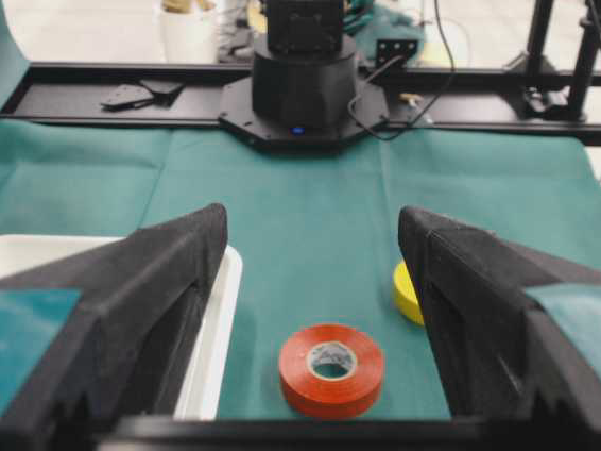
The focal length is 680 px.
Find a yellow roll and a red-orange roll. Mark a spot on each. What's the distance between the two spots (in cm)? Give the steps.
Yellow roll: pixel (405, 294), depth ≈ 53.4 cm
Red-orange roll: pixel (331, 366), depth ≈ 49.4 cm
Difference in the image plane ≈ 7.6 cm
Depth difference = 53.4 − 49.4 = 4.0 cm
Straight-line distance = √(difference in the image plane² + depth difference²) = √(7.6² + 4.0²) = 8.6 cm
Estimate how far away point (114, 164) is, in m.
0.756
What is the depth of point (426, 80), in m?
0.961
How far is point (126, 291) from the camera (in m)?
0.103
